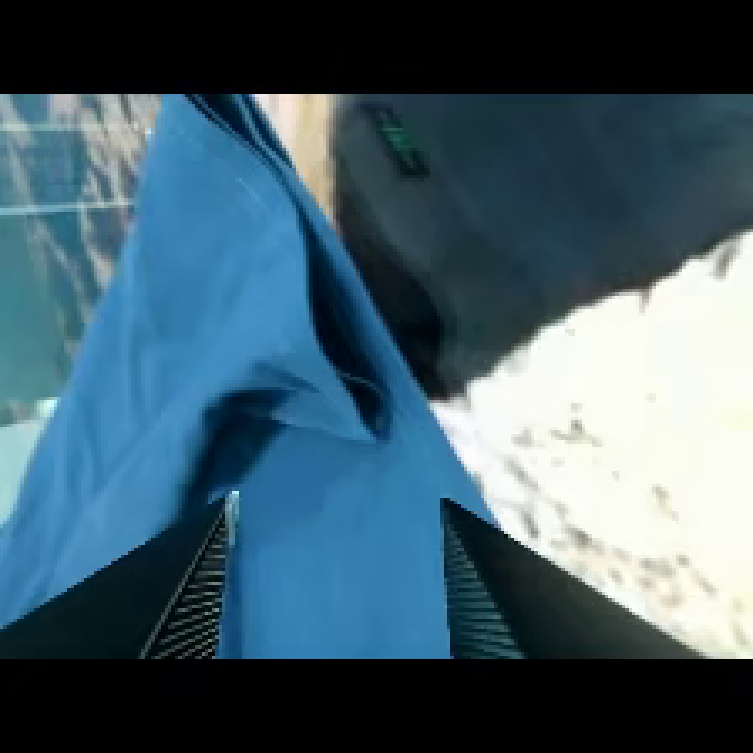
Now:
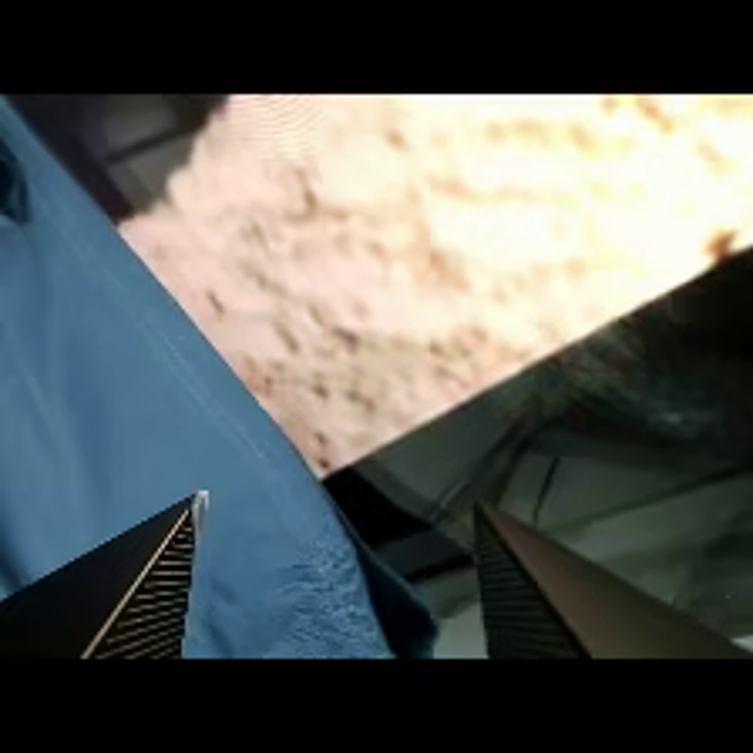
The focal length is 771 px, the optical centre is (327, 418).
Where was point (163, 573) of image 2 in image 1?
on the gripper
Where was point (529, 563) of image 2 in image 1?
on the gripper
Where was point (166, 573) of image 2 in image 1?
on the gripper
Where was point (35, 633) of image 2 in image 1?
on the gripper
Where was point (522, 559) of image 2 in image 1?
on the gripper
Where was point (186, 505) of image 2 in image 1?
on the gripper
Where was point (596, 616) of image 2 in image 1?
on the gripper
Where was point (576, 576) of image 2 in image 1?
on the gripper
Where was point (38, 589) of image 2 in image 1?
on the gripper
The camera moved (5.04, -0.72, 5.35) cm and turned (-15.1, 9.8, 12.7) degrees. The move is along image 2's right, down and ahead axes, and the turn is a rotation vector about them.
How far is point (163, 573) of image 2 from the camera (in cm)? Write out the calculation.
Match in image 1: it moves with the camera, so can't triangulate
Estimated depth ≈ 16.9 cm
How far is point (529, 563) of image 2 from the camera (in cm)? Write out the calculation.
Match in image 1: it moves with the camera, so can't triangulate
Estimated depth ≈ 15.9 cm
